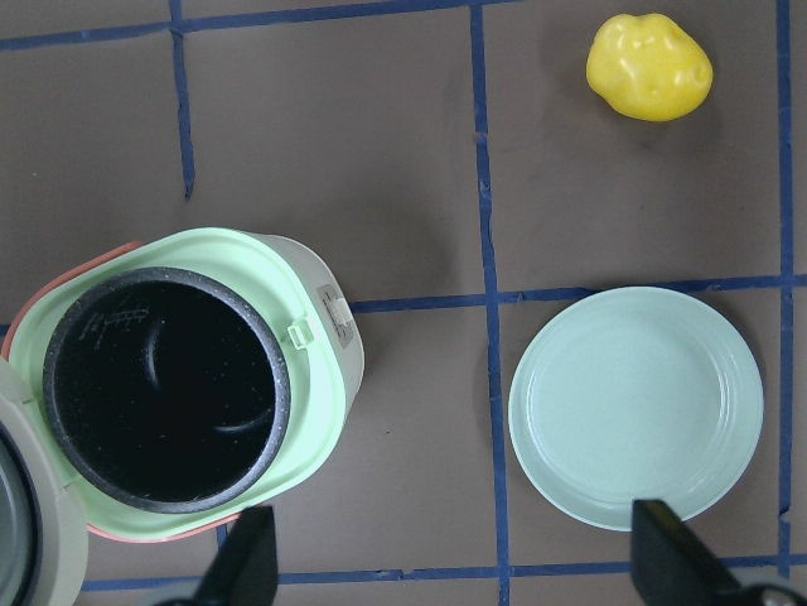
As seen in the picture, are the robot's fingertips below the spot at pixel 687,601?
No.
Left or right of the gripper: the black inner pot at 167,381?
Left.
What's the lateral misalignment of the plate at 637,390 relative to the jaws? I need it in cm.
Right: 17.7 cm.
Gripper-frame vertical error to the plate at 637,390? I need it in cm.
Down: 4.3 cm.
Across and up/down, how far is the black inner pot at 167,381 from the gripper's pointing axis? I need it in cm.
Left: 19.0 cm / down: 2.5 cm.
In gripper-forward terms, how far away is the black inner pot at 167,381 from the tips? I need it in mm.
270 mm.
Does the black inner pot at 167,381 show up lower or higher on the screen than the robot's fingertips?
Higher.
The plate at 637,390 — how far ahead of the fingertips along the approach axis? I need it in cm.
31.6 cm.
